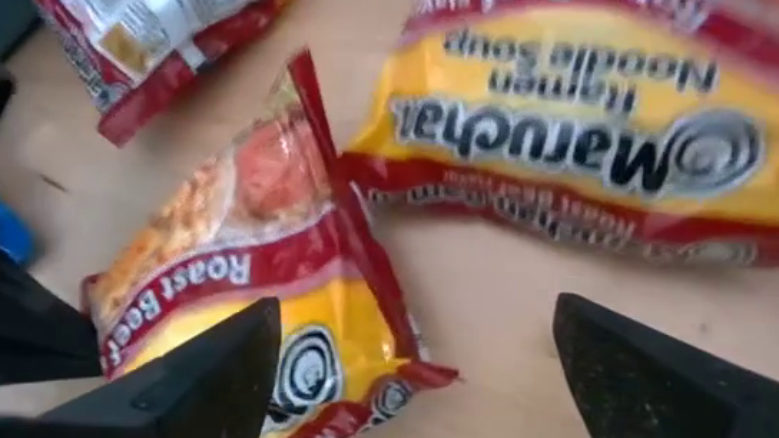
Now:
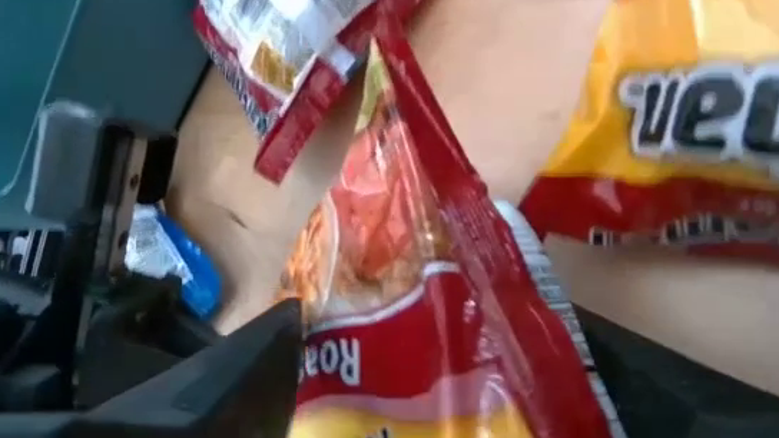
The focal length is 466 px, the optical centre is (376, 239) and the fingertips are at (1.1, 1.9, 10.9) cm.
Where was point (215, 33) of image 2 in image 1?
[56, 1]
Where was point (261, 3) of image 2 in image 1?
out of view
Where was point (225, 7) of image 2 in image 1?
out of view
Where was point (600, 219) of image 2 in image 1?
[375, 184]
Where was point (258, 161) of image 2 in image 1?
[100, 125]
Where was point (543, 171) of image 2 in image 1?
[345, 151]
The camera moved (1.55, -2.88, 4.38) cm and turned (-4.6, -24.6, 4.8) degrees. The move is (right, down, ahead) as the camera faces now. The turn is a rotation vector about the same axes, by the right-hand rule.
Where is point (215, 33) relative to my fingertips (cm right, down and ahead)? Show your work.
Same point in image 1: (56, 1)
Lens distortion: small
Corrected for the turn = (56, 1) rotated by (4.6, 24.6, -4.8) degrees = (272, 15)
Parallax in x = 272 - 215 = 57 px
Pixels from centre = 272 - 376 = -104 px
Depth = (focal length · move right - pixels from centre · move ahead) / parallax = (466 · 1.55 - (-104) · 4.38) / 57 = (722.3 - (-455.52)) / 57 = 1177.82 / 57 = 20.7 cm
Right of the camera = (x - centre x) · depth / focal length = (215 - 376) · 20.7 / 466 = -7.2 cm
Down from the camera = (y - centre y) · depth / focal length = (33 - 239) · 20.7 / 466 = -9.2 cm
Offset = (right, down, depth) - fingertips = (-7.2, -9.2, 20.7) - (1.1, 1.9, 10.9) = (-8.3, -11.1, 9.8) cm
Is that point where the fingertips would close? no
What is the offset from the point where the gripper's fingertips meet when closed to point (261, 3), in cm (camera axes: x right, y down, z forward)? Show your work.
Same point in image 1: out of view, so can't triangulate
Depth by eye ≈ 19.0 cm
Right of the camera = (x - centre x) · depth / focal length = (261 - 376) · 19.0 / 466 = -4.7 cm
Down from the camera = (y - centre y) · depth / focal length = (3 - 239) · 19.0 / 466 = -9.6 cm
Offset = (right, down, depth) - fingertips = (-4.7, -9.6, 19.0) - (1.1, 1.9, 10.9) = (-5.8, -11.5, 8.1) cm
Is that point where the fingertips would close? no
